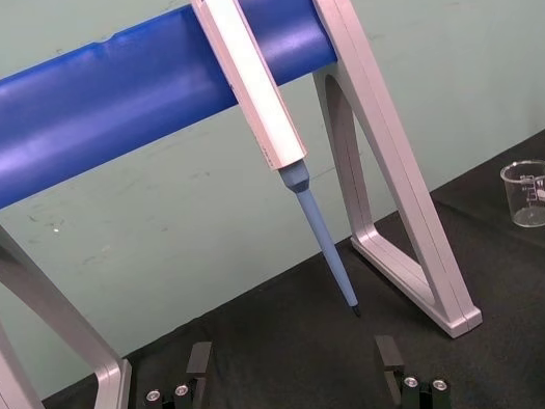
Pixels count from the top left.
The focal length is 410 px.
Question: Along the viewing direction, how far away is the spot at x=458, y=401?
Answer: 0.229 metres or so.

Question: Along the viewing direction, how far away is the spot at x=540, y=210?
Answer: 0.315 metres or so.

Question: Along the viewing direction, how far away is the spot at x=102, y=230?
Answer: 0.646 metres or so.

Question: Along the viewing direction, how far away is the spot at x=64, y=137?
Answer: 0.251 metres or so.

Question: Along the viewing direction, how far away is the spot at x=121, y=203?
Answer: 0.642 metres or so.

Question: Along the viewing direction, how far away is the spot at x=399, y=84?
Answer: 0.713 metres or so.

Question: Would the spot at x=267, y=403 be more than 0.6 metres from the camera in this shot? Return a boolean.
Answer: False

